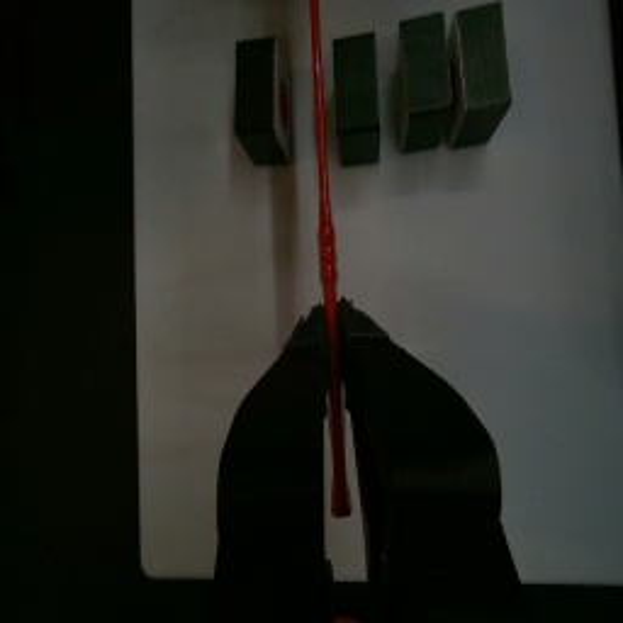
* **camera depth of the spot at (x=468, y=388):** 18.3 centimetres
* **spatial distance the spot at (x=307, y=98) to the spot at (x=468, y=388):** 13.7 centimetres
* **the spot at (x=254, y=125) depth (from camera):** 16.6 centimetres
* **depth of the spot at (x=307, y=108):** 20.1 centimetres
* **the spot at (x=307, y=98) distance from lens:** 20.1 centimetres
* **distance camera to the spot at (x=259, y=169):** 20.3 centimetres
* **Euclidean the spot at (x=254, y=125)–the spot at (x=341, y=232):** 5.8 centimetres
